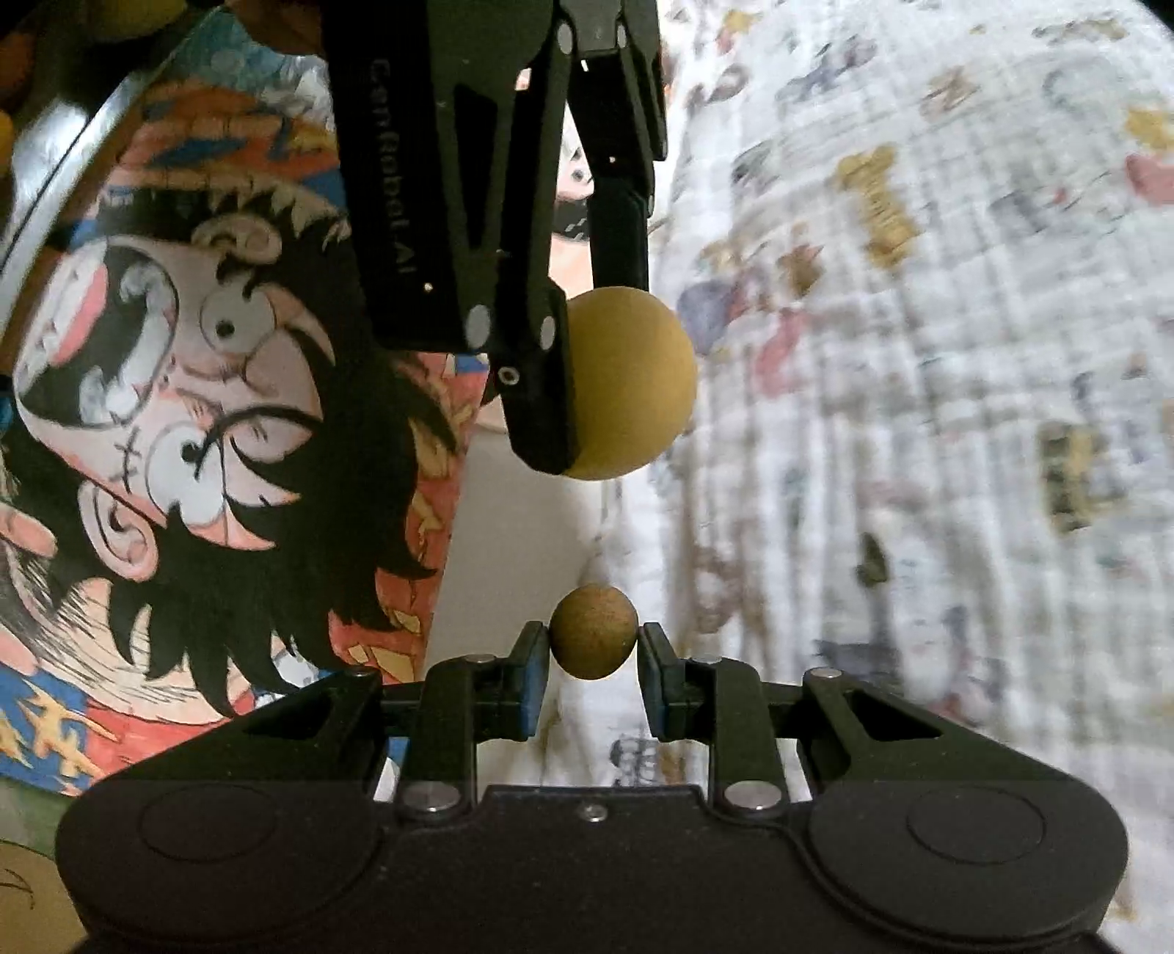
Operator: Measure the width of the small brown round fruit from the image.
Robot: 2.8 centimeters
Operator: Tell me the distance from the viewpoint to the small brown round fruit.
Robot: 15.0 centimeters
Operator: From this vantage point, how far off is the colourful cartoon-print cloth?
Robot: 15.0 centimeters
